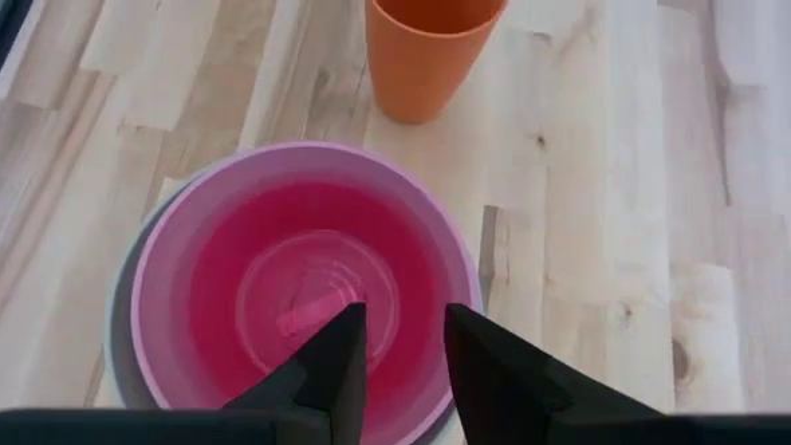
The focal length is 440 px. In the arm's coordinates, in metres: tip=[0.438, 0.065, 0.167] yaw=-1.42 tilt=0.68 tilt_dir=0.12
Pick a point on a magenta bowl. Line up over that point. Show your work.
Magenta bowl: at (296, 287)
Spot straight below the gripper: (378, 356)
Gap right in the image ≈ -0.047 m
Gap up in the image ≈ 0.039 m
Image right, in the arm's axes = (cos(yaw), sin(yaw)) = (cos(-1.42), sin(-1.42)) = (0.150, -0.989)
Image up, in the arm's axes = (-sin(yaw), cos(yaw)) = (0.989, 0.150)
Move = gap right × image right + gap up × image up = -0.047 × (0.150, -0.989) + 0.039 × (0.989, 0.150) = (0.032, 0.052) m
Goal = tip + move = (0.438, 0.065) + (0.032, 0.052) = (0.470, 0.117) m
Distance to move = √(0.032² + 0.052²) = 0.061 m
Lined up before the move (within 0.02 m)? 0.061 ≥ 0.02, so no
